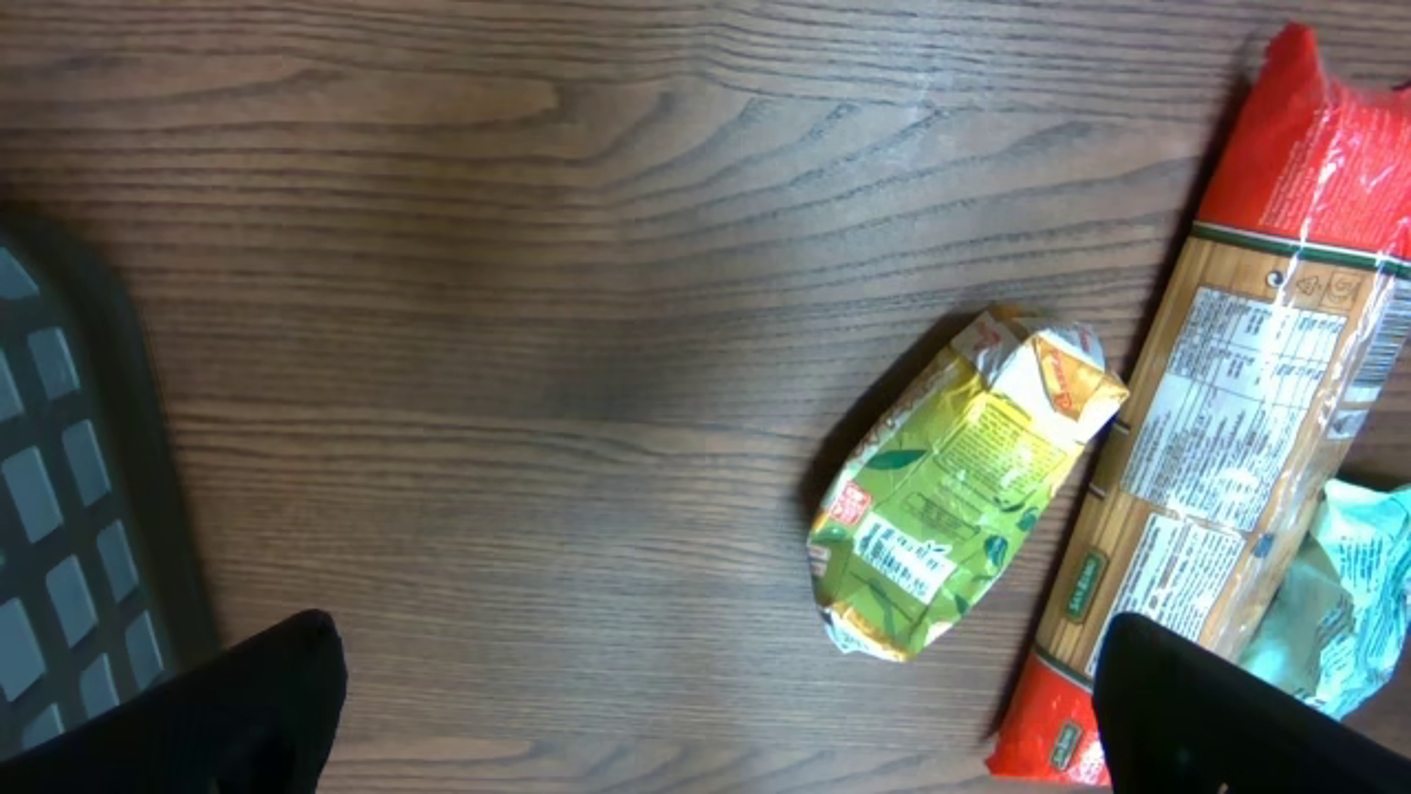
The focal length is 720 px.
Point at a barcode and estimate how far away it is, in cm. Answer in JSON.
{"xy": [909, 561], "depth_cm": 26.6}
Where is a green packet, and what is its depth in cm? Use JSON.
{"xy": [957, 466], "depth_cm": 24.5}
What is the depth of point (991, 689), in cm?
33.2
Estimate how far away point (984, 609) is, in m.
0.32
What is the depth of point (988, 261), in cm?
26.8
